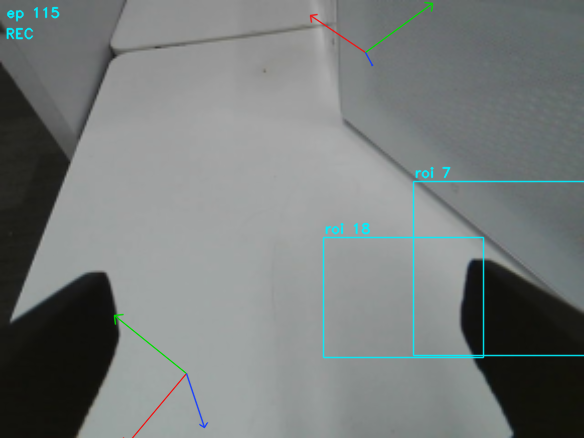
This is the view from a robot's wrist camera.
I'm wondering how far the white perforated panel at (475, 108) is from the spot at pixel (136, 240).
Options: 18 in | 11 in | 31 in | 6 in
11 in

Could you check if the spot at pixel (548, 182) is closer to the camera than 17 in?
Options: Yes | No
Yes

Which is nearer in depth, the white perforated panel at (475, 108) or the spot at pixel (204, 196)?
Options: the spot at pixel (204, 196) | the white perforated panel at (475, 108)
the white perforated panel at (475, 108)

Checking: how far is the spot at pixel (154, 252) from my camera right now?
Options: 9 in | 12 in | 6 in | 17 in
17 in

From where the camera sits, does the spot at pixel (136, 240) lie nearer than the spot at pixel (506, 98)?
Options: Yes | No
No

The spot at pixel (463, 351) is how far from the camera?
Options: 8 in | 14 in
14 in

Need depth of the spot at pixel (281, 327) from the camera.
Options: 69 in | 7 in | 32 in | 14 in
14 in

